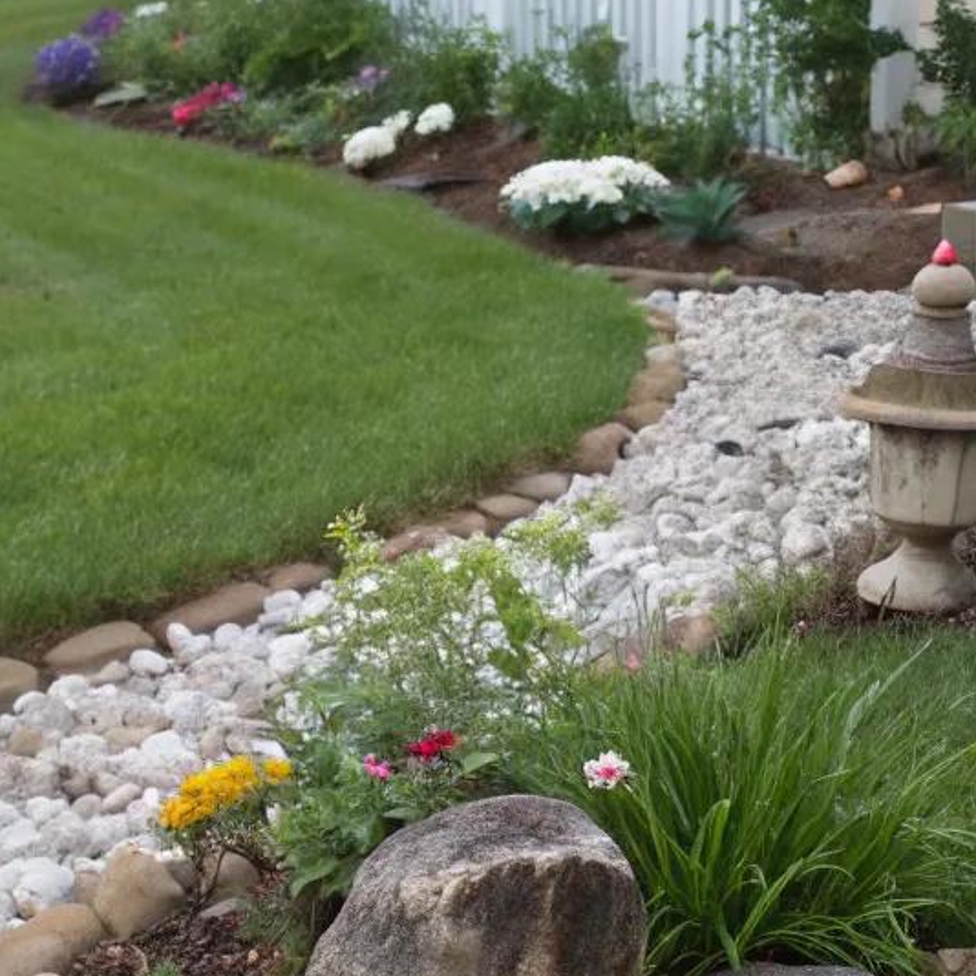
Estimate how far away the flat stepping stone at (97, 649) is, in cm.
492.2
